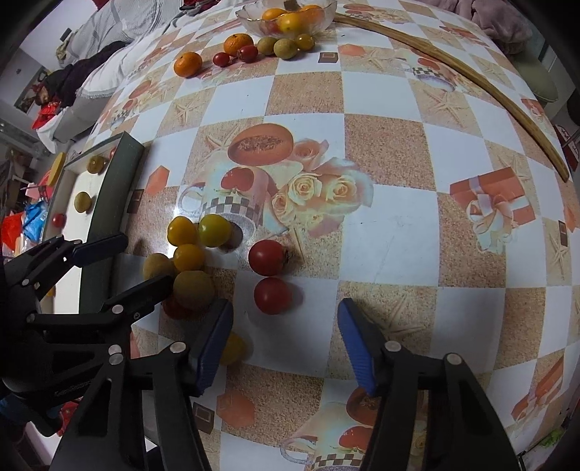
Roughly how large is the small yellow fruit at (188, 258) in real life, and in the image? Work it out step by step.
Physical span ≈ 1.8 cm
Endpoints: (186, 243), (190, 270)
Span in pixels = √((190 - 186)² + (270 - 243)²) = 27 px
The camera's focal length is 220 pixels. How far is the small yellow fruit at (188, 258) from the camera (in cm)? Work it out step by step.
Distance from the camera = focal length · physical span / span in pixels = 220 · 1.8 / 27 = 14.7 cm
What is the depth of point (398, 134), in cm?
13.6
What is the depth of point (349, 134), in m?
0.145
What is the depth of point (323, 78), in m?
0.161
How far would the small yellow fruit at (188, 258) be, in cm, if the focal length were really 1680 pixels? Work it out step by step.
Distance from the camera = focal length · physical span / span in pixels = 1680 · 1.8 / 27 = 112.0 cm
